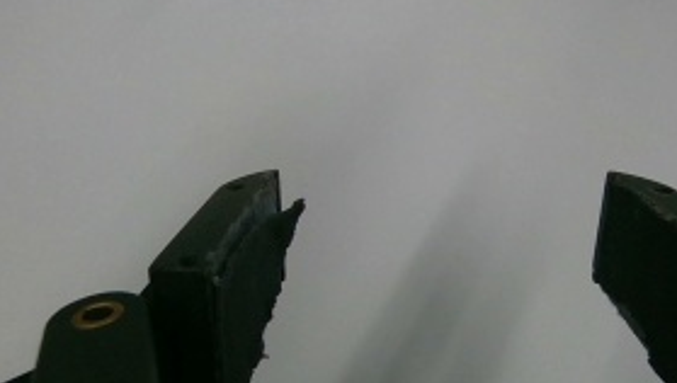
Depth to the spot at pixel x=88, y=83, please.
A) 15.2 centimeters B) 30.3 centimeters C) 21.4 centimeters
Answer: C)
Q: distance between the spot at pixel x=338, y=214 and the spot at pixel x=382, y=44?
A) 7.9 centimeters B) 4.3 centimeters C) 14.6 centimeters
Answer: A)
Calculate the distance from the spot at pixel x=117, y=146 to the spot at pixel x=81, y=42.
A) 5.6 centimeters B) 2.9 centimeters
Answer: A)
